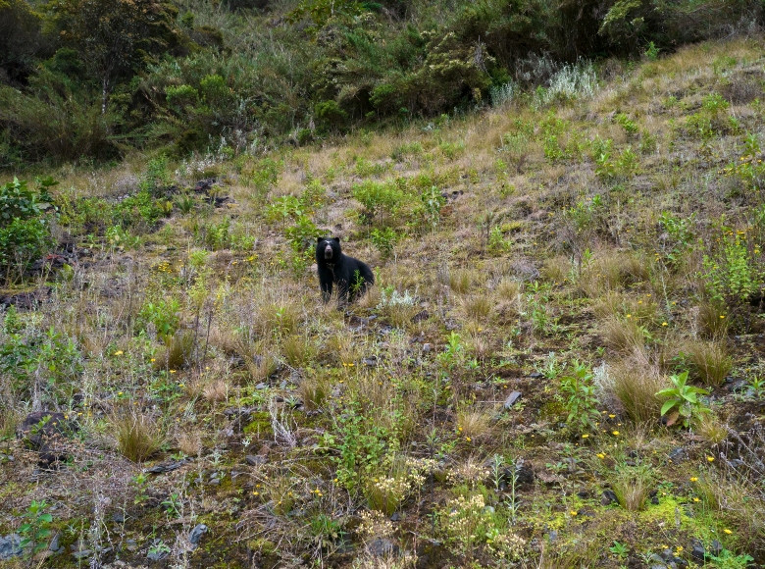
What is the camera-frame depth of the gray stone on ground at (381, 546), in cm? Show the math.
Edges: (367, 545), (398, 549)
Actual size parallel to the image plane: about 14.4 cm
Size in the image = sqrt((398 - 367)^2 + (549 - 545)^2) = 31 px
Focal length: about 500 px
Depth = focal length * actual size / size in the image = 500 * 14.4 / 31 = 232.3 cm
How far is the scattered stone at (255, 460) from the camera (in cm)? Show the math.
Edges: (245, 459), (266, 459)
Actual size parallel to the image plane: about 12.4 cm
Size in the image = 266 - 245 = 21 px
Depth = focal length * actual size / size in the image = 500 * 12.4 / 21 = 295.2 cm
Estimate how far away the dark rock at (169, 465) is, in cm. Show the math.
Edges: (146, 472), (193, 460)
Actual size parallel to the image plane: about 27.9 cm
Size in the image = sqrt((193 - 146)^2 + (472 - 460)^2) = 49 px
Depth = focal length * actual size / size in the image = 500 * 27.9 / 49 = 284.7 cm
